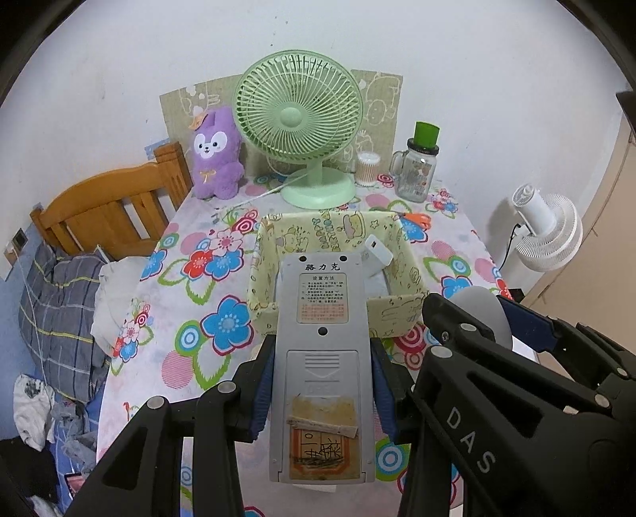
- How far off is the flowered worktop @ (191, 302) from whoever took this picture (centimeters)? No need to be exact.
- Around 35 centimeters
- From the camera, how far is the yellow cartoon box @ (410, 275) (centimeters)? No need to be exact.
- Around 29 centimeters
- distance from camera to the spot at pixel (123, 363) (centimeters)? No need to be exact.
- Around 28 centimeters
- In the actual world, the yellow cartoon box @ (410, 275) is how far from the spot at pixel (225, 399) (centimeters)? No need to be exact.
- Around 26 centimeters
- I'm wondering how far the flowered worktop @ (191, 302) is from the spot at pixel (478, 138). Give it in centimeters. No need to be exact.
- Around 81 centimeters
- Between the spot at pixel (209, 315) and the spot at pixel (225, 261), which is at greater depth?
- The spot at pixel (225, 261)
- How much distance separates the camera from the spot at pixel (478, 138) (centimeters)? No need to be exact.
- Around 51 centimeters
- The spot at pixel (225, 399) and the spot at pixel (494, 327): which of them is farther from the lens?
- The spot at pixel (494, 327)
